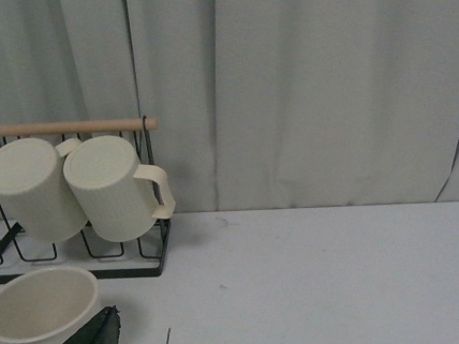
the cup @ column 40, row 309 left/right of gripper ... left
fingers to the small white mug @ column 23, row 173 forward along the gripper's pointing direction (mm) ... 311
Cam-frame TCP up/down to face the cup @ column 40, row 309 ... down
the cup @ column 40, row 309 ahead of fingertips along the tool axis (mm) ... 229
